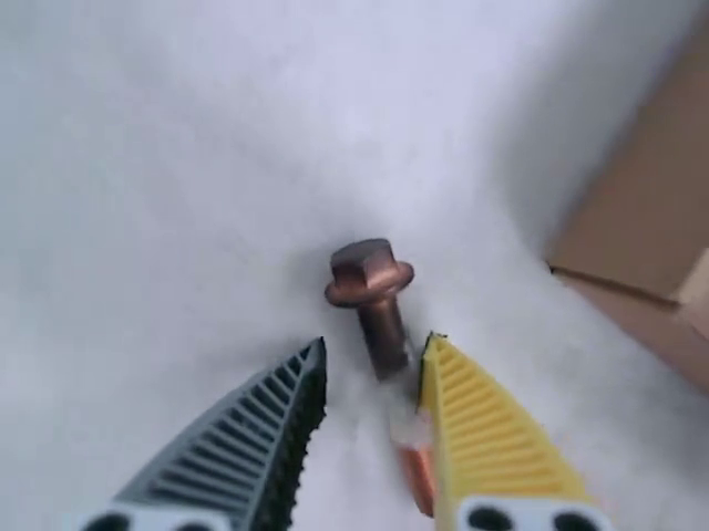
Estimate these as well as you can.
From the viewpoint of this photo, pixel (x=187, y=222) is 12.9 cm away.
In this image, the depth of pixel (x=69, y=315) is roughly 12.6 cm.
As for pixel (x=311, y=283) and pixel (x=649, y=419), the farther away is pixel (x=649, y=419).
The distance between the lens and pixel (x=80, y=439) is 13.0 cm.
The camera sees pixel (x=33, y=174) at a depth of 12.2 cm.
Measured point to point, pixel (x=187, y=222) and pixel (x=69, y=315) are 3.7 cm apart.
